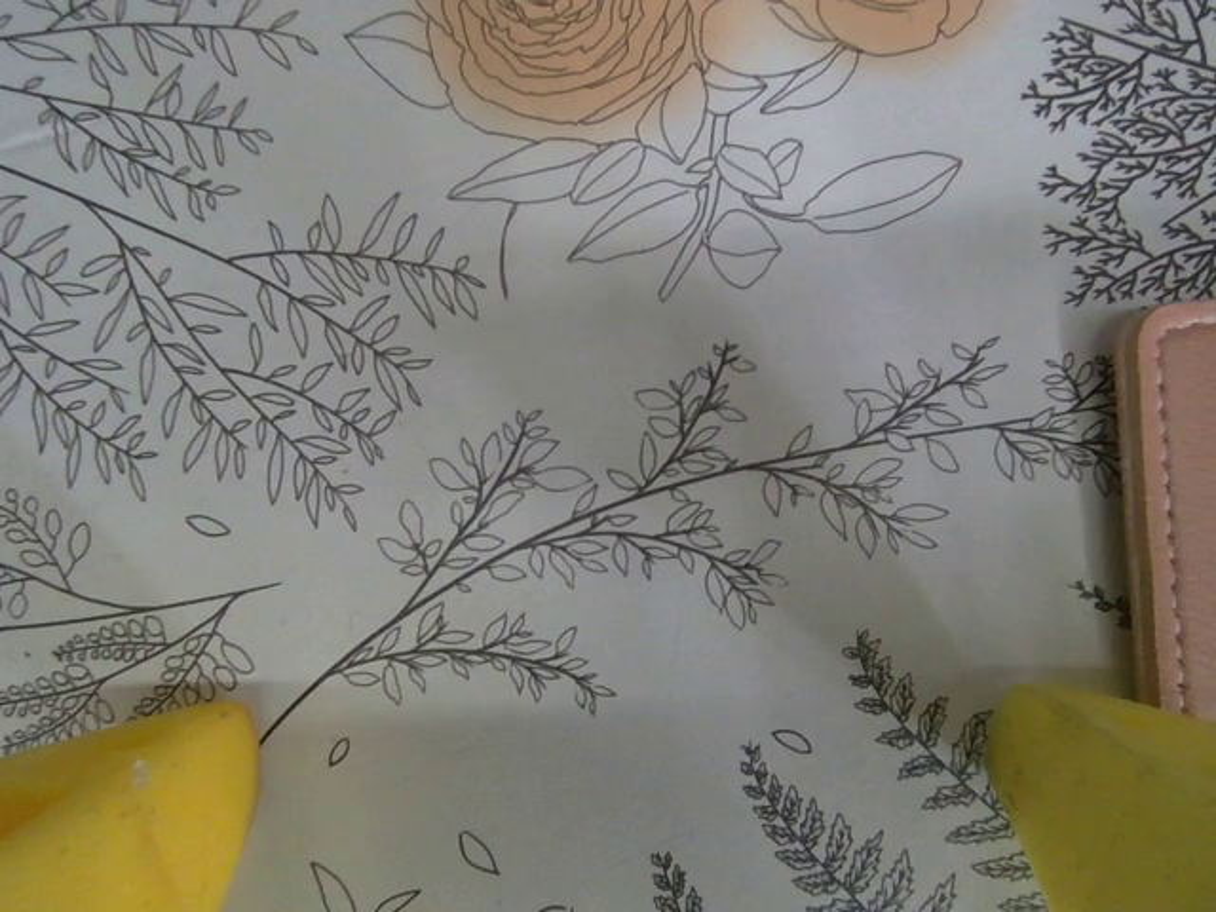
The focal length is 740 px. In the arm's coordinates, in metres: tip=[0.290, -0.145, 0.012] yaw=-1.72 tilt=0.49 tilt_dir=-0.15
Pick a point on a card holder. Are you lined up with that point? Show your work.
Card holder: pixel (1167, 350)
Going straight down, the gripper lands at: (628, 727)
Gap right in the image ≈ 0.066 m
Gap up in the image ≈ 0.046 m
Image right, in the arm's axes = (cos(yaw), sin(yaw)) = (cos(-1.72), sin(-1.72)) = (-0.149, -0.989)
Image up, in the arm's axes = (-sin(yaw), cos(yaw)) = (0.989, -0.149)
Move = gap right * image right + gap up * image up = 0.066 * (-0.149, -0.989) + 0.046 * (0.989, -0.149) = (0.036, -0.072) m
Target = tip + move = (0.290, -0.145) + (0.036, -0.072) = (0.326, -0.217) m
Distance to move = sqrt(0.036^2 + (-0.072)^2) = 0.080 m
Lined up (within 0.02 m)? 0.080 >= 0.02, so no
